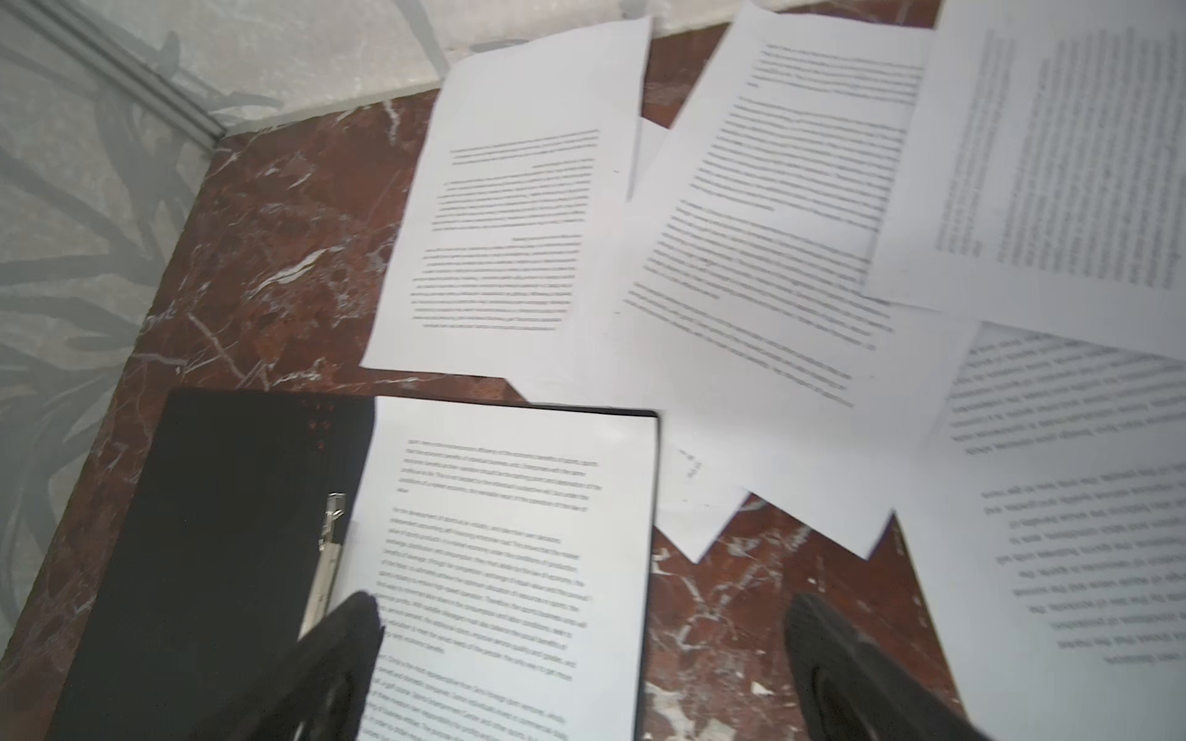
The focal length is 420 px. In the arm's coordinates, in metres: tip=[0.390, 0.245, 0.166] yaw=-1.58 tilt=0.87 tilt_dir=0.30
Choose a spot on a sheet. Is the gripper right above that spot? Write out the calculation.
Sheet: at (500, 536)
Going straight down, the gripper lands at: (668, 565)
Gap right in the picture: about -0.103 m
Gap up in the picture: about 0.015 m
Picture right, in the arm's axes = (cos(yaw), sin(yaw)) = (cos(-1.58), sin(-1.58)) = (-0.009, -1.000)
Picture up, in the arm's axes = (-sin(yaw), cos(yaw)) = (1.000, -0.009)
Move = gap right * picture right + gap up * picture up = -0.103 * (-0.009, -1.000) + 0.015 * (1.000, -0.009) = (0.016, 0.103) m
New position = tip + move = (0.390, 0.245) + (0.016, 0.103) = (0.406, 0.348) m
Length of the move = sqrt(0.016^2 + 0.103^2) = 0.104 m
Lined up (within 0.02 m)? 0.104 >= 0.02, so no
